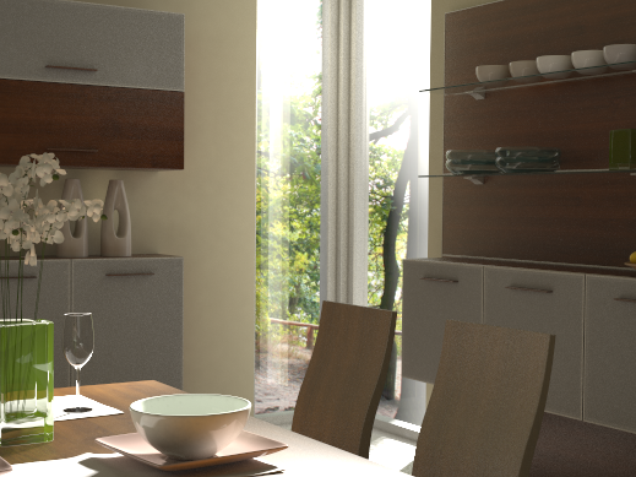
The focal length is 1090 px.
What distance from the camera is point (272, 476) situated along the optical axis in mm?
2013

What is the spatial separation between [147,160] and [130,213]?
0.44 meters

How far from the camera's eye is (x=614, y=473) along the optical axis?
445 centimetres

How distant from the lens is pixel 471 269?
15.5ft

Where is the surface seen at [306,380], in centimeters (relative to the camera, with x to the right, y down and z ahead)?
(-3, 40, 308)

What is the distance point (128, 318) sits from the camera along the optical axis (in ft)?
17.8

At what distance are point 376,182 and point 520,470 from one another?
160 inches

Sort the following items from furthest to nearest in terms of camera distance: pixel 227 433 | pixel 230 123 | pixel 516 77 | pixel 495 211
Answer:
pixel 230 123 → pixel 495 211 → pixel 516 77 → pixel 227 433

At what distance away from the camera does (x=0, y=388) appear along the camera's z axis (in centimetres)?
225

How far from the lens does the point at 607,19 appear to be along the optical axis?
4466 millimetres

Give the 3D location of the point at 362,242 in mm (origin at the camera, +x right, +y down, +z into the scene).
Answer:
(263, 22, 6417)

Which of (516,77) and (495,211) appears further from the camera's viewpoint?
(495,211)

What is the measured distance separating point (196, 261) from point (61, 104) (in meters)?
1.20

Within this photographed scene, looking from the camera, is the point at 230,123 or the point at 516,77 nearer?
the point at 516,77

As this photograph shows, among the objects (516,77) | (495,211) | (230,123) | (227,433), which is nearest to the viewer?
(227,433)

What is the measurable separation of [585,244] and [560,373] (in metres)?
0.64

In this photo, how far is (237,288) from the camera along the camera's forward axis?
20.0ft

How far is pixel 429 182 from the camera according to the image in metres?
5.63

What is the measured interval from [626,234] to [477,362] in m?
2.10

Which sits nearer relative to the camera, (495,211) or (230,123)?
(495,211)

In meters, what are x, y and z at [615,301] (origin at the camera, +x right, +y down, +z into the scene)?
(1.11, 0.23, 3.98)

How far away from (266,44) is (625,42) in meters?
2.47

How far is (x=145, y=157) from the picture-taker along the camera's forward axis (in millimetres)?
5446
